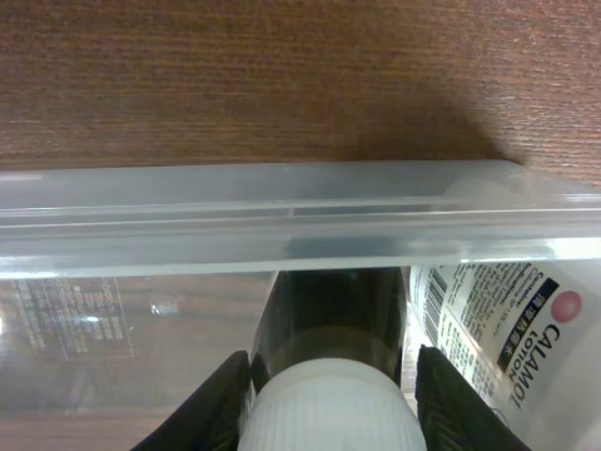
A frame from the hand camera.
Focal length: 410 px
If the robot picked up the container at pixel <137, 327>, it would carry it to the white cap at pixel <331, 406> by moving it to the right in the frame.
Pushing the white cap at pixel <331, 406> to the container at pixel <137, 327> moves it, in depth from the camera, farther
